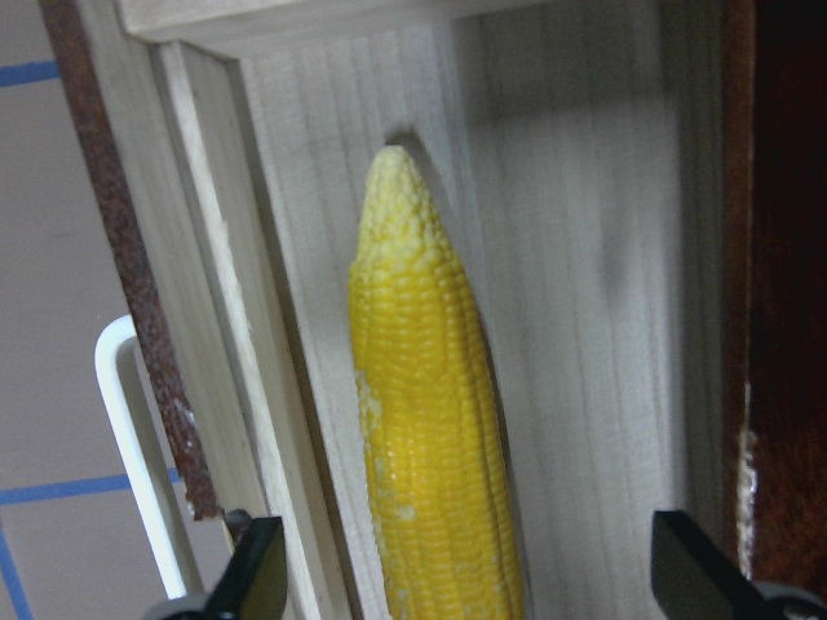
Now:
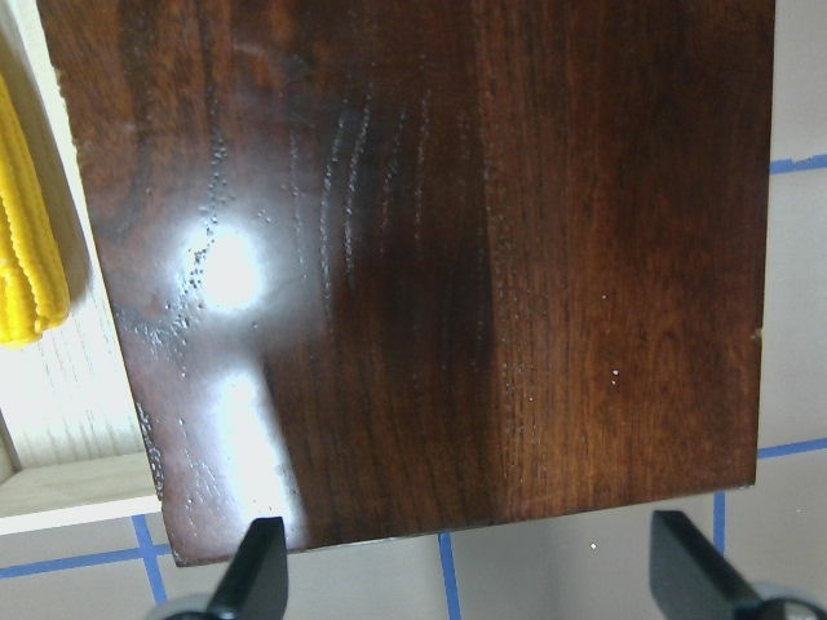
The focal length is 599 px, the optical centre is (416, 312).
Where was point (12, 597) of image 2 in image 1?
out of view
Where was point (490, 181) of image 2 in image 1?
out of view
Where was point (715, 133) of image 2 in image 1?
out of view
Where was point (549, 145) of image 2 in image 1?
out of view
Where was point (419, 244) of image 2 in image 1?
out of view
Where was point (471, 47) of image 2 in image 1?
out of view
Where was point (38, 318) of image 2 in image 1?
out of view
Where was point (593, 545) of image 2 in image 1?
out of view
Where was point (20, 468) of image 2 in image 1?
out of view
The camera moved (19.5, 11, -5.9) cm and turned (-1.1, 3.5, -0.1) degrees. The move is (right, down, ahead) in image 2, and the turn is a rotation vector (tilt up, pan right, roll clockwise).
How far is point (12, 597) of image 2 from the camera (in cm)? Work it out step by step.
Same point in image 1: out of view, so can't triangulate
Depth ≈ 48.8 cm
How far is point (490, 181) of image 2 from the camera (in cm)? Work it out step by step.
Same point in image 1: out of view, so can't triangulate
Depth ≈ 22.8 cm
